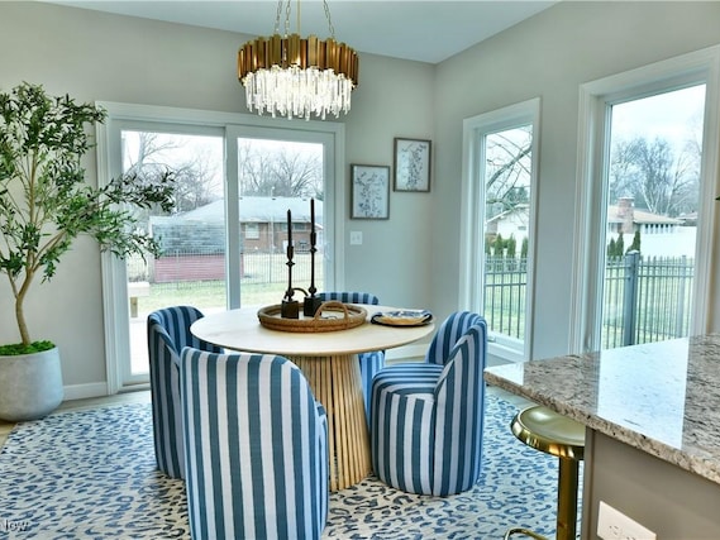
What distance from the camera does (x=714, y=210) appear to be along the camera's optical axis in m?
2.28

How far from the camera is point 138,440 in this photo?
9.23 ft

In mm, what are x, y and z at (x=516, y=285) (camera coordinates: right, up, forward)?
(1211, -117, 3712)

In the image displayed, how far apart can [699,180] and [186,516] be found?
2894 millimetres

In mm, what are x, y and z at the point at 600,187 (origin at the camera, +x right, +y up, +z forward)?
(1494, 511, 2986)

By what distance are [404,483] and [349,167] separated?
2.71m

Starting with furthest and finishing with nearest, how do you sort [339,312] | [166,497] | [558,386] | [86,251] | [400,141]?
1. [400,141]
2. [86,251]
3. [339,312]
4. [166,497]
5. [558,386]

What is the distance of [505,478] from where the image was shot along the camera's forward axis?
238 cm

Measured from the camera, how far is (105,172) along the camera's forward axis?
3.41m

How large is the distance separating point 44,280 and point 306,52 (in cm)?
234

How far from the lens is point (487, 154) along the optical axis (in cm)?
400

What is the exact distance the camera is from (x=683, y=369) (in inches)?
43.6

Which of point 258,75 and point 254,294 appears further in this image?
point 254,294

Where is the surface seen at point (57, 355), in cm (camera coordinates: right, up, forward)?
(-197, -56, 315)

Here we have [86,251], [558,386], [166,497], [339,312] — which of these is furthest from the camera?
[86,251]

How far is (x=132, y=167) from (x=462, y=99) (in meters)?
2.68

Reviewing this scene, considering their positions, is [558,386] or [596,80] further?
[596,80]

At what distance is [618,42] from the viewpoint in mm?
2742

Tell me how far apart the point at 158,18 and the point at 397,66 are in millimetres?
1942

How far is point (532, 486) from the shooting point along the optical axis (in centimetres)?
231

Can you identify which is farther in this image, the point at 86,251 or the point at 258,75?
the point at 86,251

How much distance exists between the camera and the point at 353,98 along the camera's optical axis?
410 centimetres

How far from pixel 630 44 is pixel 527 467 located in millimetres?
2371
